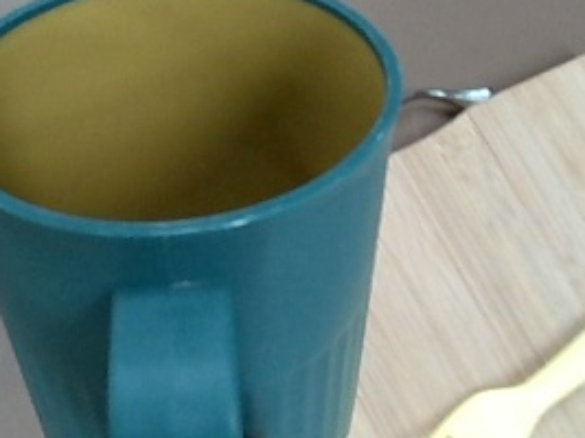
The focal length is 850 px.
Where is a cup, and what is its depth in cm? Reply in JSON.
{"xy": [163, 141], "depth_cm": 19.9}
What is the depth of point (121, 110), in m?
0.192
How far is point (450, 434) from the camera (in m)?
0.327
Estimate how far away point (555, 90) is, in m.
0.394
